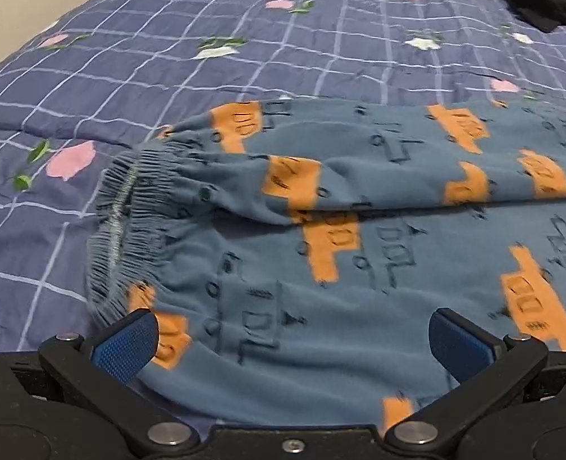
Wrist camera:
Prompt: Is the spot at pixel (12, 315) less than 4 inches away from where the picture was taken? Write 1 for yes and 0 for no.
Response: 0

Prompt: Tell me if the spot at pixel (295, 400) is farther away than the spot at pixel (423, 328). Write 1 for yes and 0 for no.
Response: 0

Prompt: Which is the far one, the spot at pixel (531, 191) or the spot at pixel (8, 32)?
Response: The spot at pixel (8, 32)

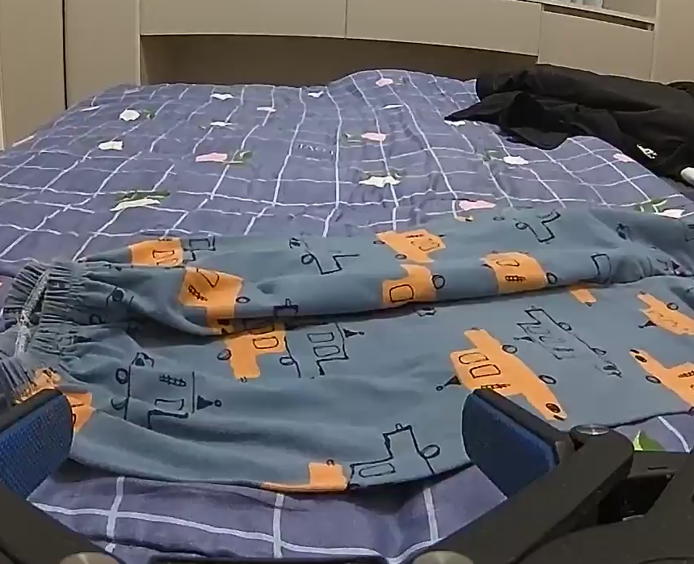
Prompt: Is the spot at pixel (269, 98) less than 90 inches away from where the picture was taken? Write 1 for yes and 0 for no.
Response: 1

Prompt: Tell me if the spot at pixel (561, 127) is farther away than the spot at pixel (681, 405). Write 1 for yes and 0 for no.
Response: 1

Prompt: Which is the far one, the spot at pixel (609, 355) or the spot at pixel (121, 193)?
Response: The spot at pixel (121, 193)

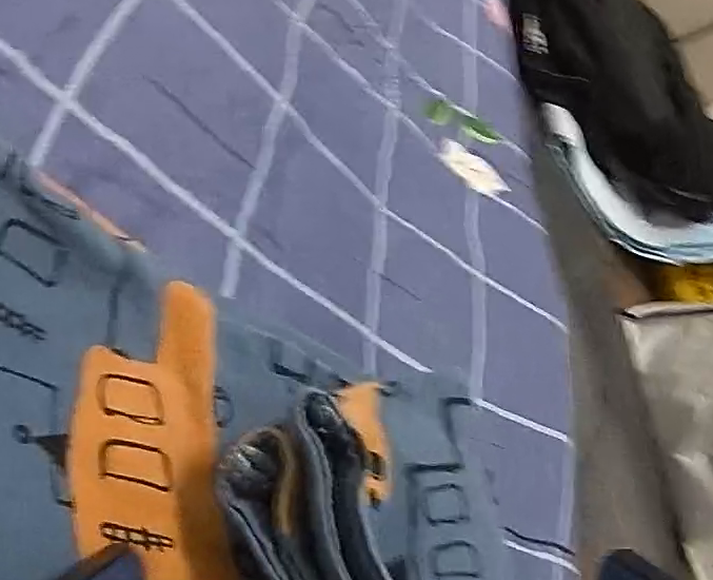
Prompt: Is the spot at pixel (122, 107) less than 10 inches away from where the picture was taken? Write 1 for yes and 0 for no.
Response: 1

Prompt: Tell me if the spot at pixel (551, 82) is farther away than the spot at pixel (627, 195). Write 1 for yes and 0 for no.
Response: 0

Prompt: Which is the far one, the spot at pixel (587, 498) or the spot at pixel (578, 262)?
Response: The spot at pixel (578, 262)

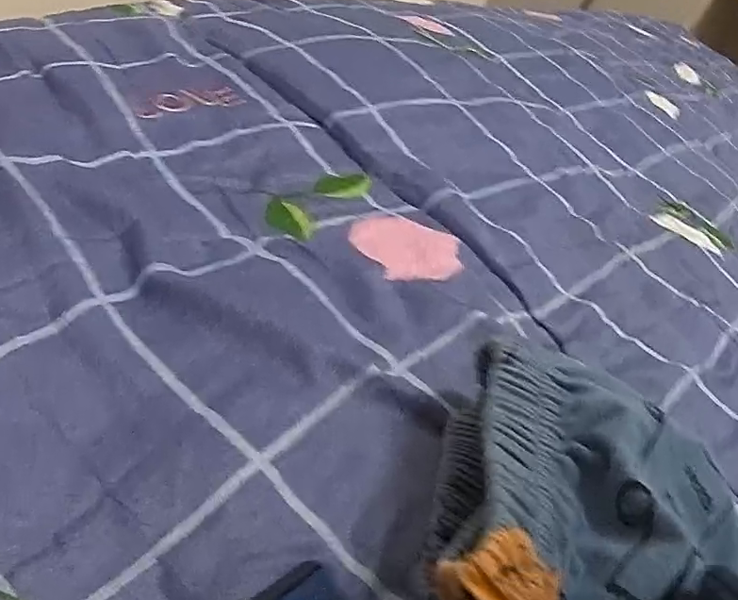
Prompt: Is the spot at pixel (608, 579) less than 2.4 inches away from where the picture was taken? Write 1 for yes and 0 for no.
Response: 0

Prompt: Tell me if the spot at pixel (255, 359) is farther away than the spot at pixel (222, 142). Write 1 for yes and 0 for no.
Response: 0

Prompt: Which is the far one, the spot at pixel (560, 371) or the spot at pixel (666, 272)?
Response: The spot at pixel (666, 272)

